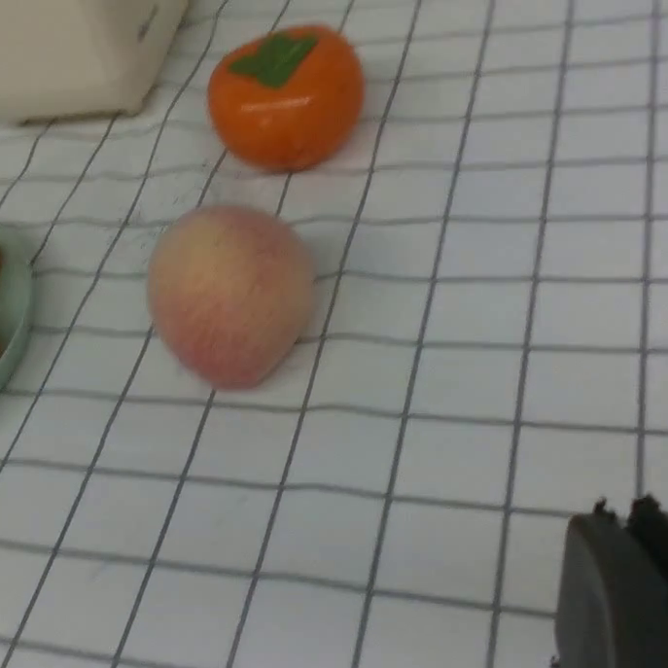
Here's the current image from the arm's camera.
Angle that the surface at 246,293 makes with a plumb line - 37°
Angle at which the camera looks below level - 49°
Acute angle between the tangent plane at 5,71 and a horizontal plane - 89°
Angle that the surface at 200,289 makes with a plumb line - 50°
